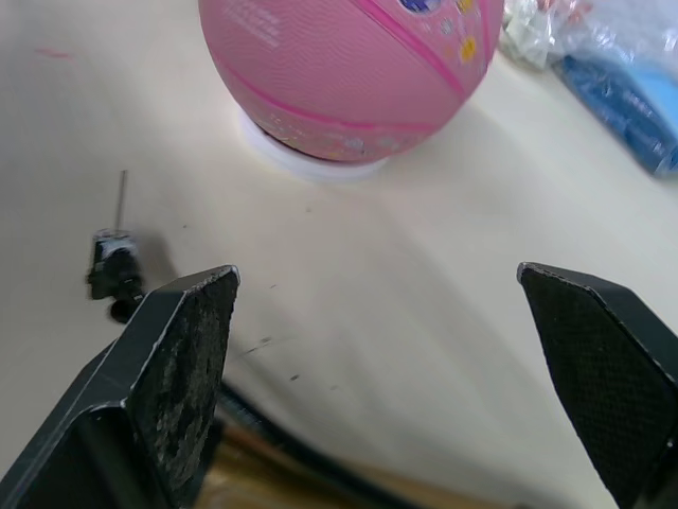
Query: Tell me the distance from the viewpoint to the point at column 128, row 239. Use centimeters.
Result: Roughly 16.1 centimeters.
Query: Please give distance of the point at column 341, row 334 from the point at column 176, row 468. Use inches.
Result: Roughly 4.8 inches.
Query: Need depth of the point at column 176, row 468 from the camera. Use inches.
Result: Roughly 2.6 inches.
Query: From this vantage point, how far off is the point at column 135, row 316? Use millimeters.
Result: Roughly 67 millimeters.
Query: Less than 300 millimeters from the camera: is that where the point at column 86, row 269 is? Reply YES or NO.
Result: YES.
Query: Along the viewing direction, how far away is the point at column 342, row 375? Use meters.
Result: Roughly 0.175 meters.
